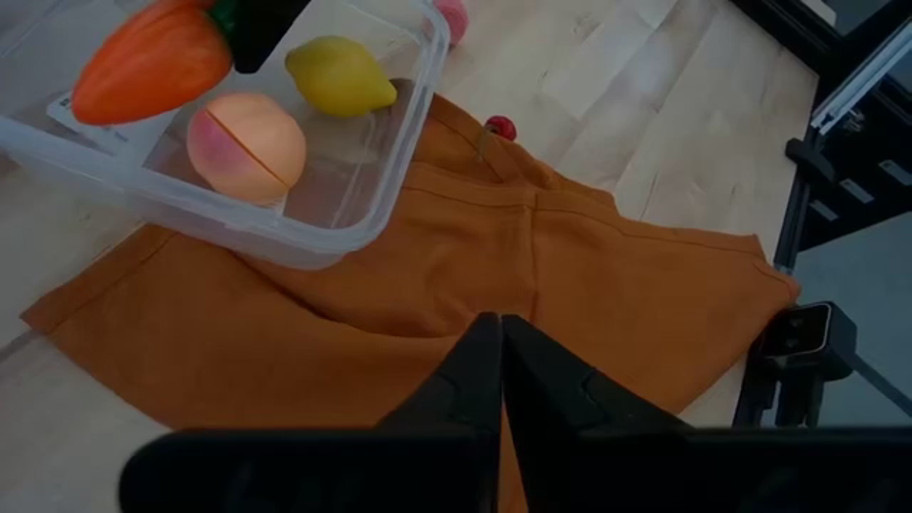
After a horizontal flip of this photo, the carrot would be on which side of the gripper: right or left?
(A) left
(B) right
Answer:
(B) right
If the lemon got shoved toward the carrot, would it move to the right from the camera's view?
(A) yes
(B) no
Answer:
(B) no
